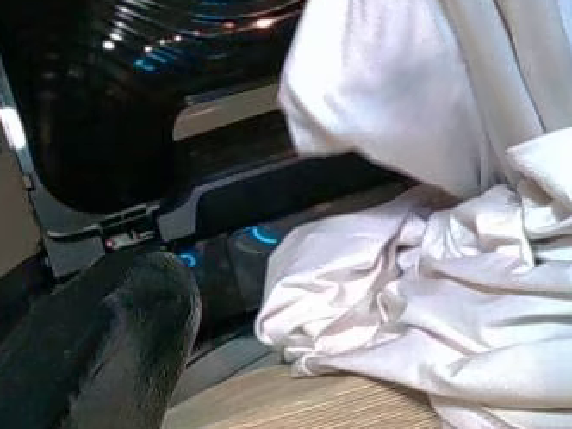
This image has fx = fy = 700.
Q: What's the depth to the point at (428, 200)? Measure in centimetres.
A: 32.8 centimetres
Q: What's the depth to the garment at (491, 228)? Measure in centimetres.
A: 26.2 centimetres
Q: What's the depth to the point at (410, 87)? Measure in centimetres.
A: 27.3 centimetres
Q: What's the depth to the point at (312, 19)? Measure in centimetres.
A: 27.7 centimetres
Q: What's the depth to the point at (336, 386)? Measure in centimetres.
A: 26.3 centimetres
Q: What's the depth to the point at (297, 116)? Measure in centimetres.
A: 28.1 centimetres
